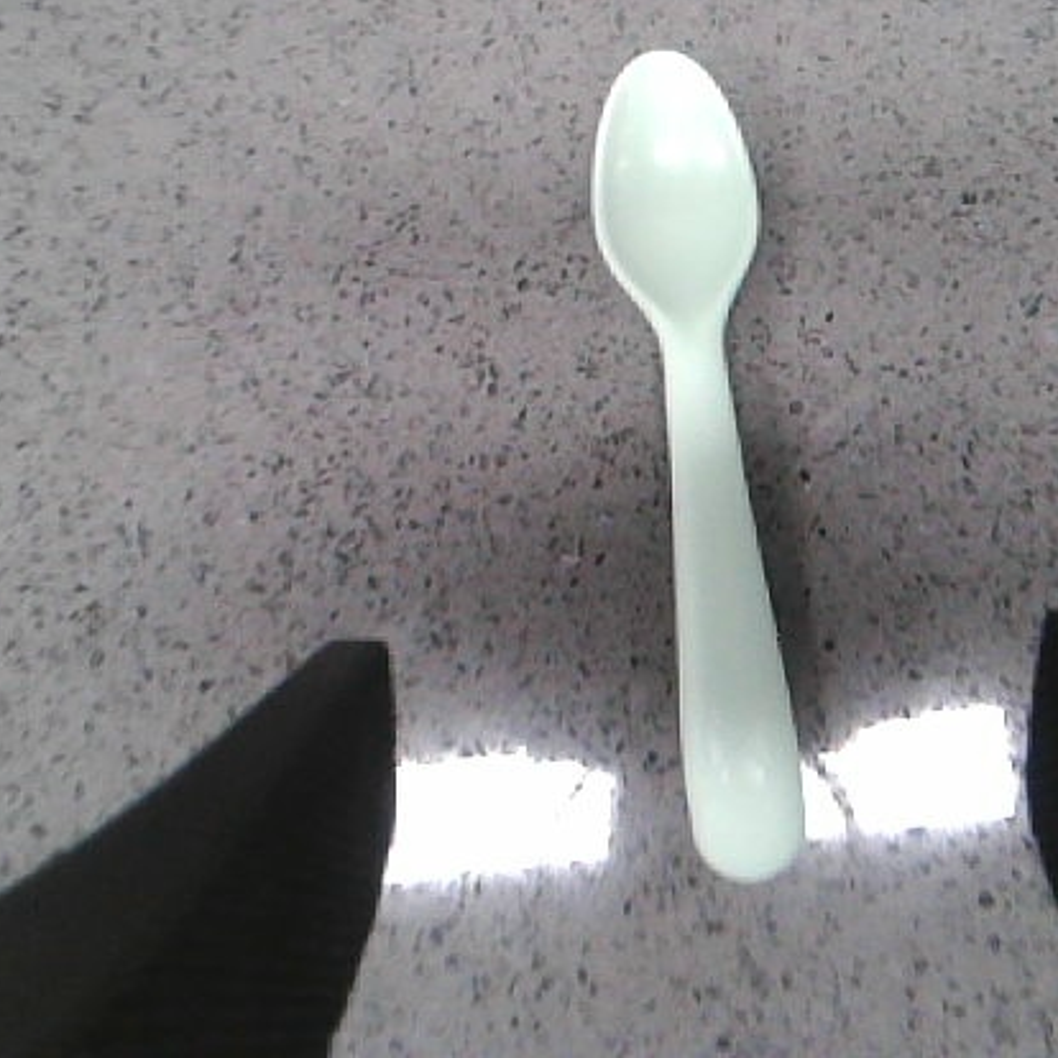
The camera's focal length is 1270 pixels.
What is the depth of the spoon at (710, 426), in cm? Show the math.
Physical size: about 15.9 cm
Opposite edges: (650, 51), (782, 869)
Apparent size = sqrt((782 - 650)^2 + (869 - 51)^2) = 829 px
Distance from the camera = focal length * physical size / apparent size = 1270 * 15.9 / 829 = 24.4 cm
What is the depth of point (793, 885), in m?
0.243
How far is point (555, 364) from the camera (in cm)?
25.5
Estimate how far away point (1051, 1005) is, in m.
0.241
